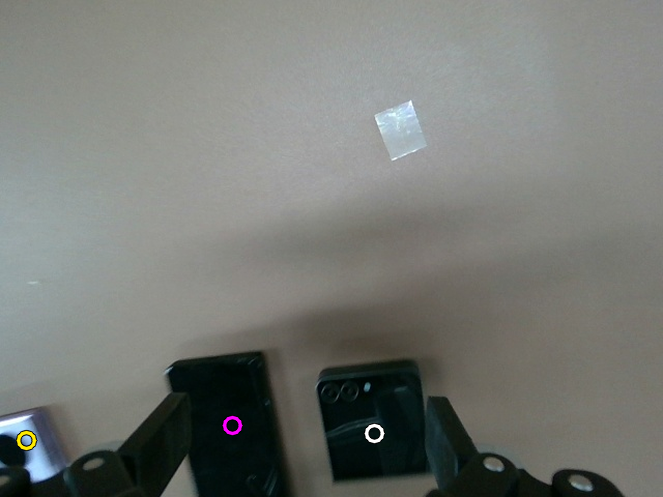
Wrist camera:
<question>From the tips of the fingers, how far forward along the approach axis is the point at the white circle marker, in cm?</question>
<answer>Around 10.8 cm.</answer>
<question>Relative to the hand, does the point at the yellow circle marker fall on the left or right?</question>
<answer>Left.</answer>
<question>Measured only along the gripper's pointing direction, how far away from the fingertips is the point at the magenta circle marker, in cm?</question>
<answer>Around 11.8 cm.</answer>
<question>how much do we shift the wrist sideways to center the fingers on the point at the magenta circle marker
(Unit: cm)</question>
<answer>Left by 6.4 cm.</answer>
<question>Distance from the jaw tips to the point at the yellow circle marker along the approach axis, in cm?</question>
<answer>Around 12.9 cm.</answer>
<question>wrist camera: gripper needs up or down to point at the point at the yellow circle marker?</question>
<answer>Down.</answer>
